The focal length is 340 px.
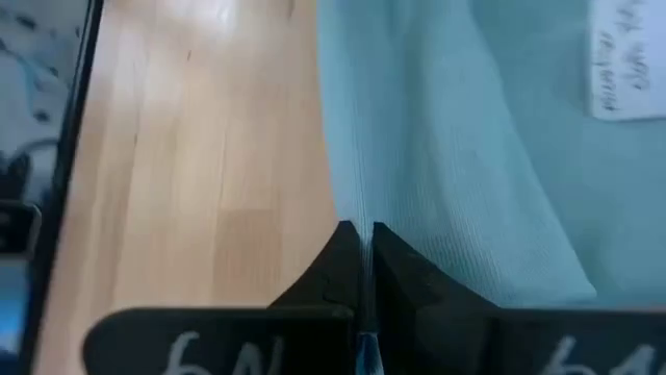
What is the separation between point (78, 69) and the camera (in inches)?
12.33

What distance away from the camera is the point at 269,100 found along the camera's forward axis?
191 millimetres

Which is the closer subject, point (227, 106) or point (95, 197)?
point (227, 106)

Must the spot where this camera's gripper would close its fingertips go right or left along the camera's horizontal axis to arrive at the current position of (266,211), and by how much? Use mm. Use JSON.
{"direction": "left", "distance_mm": 46}

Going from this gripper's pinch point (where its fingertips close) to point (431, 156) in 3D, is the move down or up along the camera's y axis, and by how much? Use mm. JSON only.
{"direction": "up", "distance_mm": 30}

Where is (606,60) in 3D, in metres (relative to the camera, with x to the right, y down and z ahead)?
(0.098, -0.046, 0.119)

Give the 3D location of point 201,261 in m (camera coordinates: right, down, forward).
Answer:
(-0.076, 0.042, 0.191)

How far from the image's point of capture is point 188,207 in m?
0.205

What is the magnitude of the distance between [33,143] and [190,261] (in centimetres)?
21.5

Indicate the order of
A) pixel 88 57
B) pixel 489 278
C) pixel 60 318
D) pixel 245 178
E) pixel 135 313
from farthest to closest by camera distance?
1. pixel 88 57
2. pixel 60 318
3. pixel 245 178
4. pixel 489 278
5. pixel 135 313

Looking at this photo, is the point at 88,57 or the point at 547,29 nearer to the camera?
the point at 547,29

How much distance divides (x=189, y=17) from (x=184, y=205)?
0.144 metres

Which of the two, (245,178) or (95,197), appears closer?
(245,178)

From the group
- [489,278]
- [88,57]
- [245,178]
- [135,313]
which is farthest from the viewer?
[88,57]

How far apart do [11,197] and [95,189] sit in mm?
64

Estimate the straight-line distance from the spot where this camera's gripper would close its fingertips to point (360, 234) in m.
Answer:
0.016

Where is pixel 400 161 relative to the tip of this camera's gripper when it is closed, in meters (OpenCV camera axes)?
(0.014, -0.028, 0.014)

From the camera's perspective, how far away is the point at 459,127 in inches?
5.03

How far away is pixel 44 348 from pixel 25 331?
2.9 centimetres

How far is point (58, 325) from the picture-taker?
246 mm

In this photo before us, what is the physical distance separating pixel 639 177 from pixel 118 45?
363 millimetres

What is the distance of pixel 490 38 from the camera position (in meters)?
0.137

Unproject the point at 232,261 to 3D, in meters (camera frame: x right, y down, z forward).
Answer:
(-0.055, 0.039, 0.180)

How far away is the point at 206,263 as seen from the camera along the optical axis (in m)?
0.189

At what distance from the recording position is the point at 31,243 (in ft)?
0.852

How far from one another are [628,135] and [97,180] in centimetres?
32.3

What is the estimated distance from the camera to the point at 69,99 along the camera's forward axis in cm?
30.8
